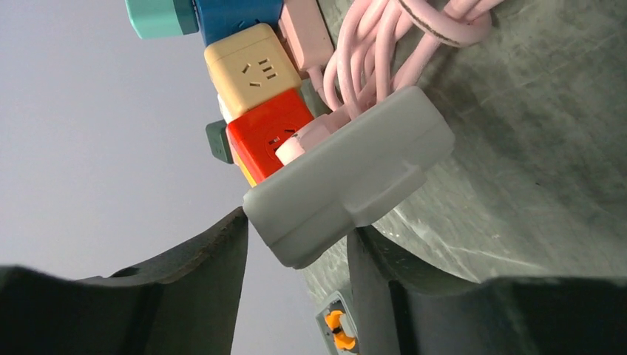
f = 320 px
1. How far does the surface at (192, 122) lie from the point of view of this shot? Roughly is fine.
around 661 mm
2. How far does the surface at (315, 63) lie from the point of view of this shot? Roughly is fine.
around 242 mm
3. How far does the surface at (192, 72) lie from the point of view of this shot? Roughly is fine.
around 696 mm
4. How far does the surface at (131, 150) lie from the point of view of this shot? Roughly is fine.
around 612 mm
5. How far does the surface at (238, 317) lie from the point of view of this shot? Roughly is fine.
around 572 mm
